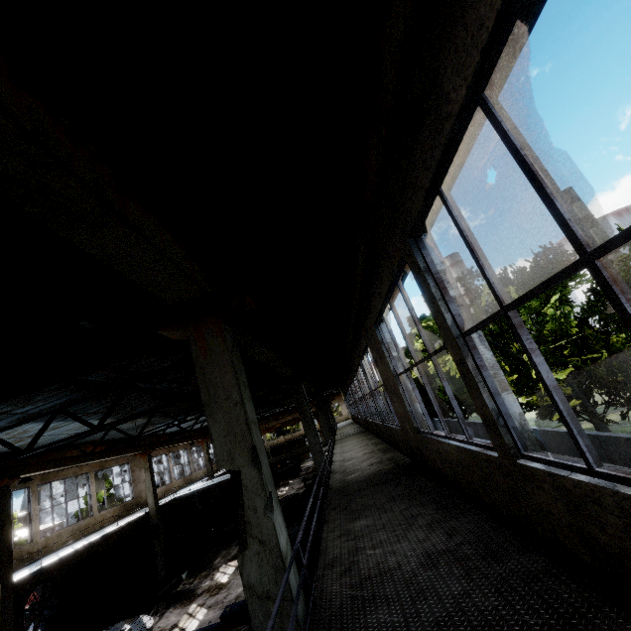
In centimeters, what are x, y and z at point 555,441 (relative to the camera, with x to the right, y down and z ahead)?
(752, 398, 994)

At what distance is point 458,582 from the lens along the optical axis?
315 cm

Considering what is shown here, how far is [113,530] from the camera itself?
17702 millimetres

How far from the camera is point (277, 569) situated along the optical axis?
10.7ft

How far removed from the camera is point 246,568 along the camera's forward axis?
330cm

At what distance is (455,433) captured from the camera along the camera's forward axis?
62.8 ft

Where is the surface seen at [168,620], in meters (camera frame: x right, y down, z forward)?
(-6.59, 13.65, 14.19)

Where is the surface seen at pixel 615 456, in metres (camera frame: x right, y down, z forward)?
(7.42, 3.51, 7.83)

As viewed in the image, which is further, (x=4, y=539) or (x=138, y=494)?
(x=138, y=494)

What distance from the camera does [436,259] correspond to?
382 centimetres

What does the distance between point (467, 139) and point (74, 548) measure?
74.3 feet

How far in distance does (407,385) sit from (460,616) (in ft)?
15.8

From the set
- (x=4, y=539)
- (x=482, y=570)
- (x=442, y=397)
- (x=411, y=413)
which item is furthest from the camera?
(x=442, y=397)

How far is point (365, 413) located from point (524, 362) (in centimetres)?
952

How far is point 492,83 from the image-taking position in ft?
6.69

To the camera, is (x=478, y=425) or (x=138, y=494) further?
(x=138, y=494)

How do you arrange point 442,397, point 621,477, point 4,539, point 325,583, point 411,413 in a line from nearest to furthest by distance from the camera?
point 621,477 → point 325,583 → point 411,413 → point 4,539 → point 442,397

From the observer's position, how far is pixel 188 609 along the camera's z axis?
14.6 meters

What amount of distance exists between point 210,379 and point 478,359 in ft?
10.1

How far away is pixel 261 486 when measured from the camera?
3511 mm

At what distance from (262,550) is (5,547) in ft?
50.2

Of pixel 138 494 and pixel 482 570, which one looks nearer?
pixel 482 570

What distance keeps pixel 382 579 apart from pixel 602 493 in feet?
8.83
